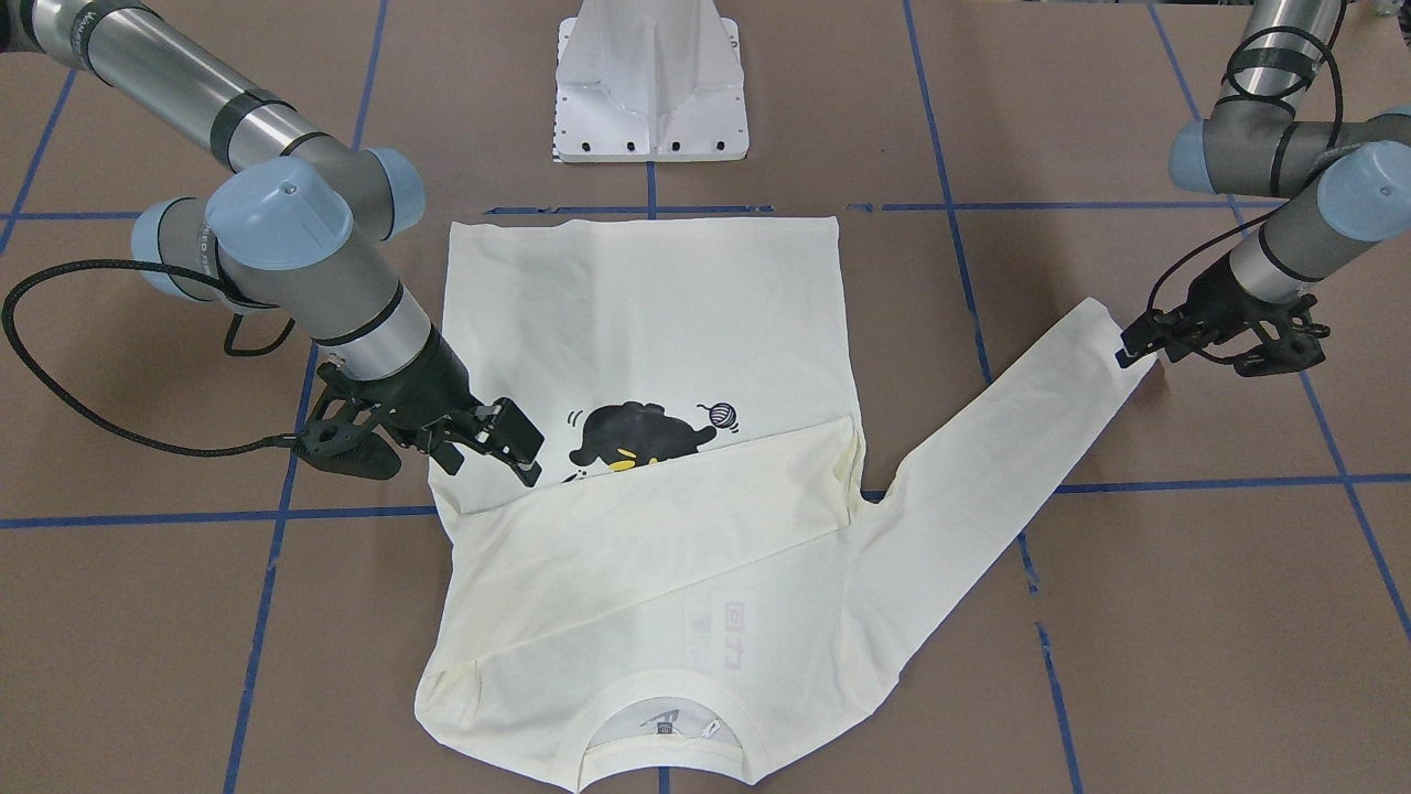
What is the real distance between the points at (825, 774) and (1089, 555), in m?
0.377
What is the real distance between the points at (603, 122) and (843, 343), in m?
0.453
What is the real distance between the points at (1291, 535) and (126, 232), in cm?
143.0
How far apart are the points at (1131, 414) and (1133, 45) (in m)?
0.648
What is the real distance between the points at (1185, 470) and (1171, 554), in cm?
10.6
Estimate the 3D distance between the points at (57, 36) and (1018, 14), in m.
1.211
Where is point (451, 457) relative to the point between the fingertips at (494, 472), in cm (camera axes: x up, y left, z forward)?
1.4, 4.3, 0.7
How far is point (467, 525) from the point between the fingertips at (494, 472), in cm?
12.1
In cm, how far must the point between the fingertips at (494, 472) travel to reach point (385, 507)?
18.5
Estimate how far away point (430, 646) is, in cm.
75.6
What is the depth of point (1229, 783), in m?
0.747
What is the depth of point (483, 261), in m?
0.953
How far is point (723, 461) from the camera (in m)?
0.849
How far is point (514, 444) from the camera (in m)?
0.627
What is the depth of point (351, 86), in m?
1.066
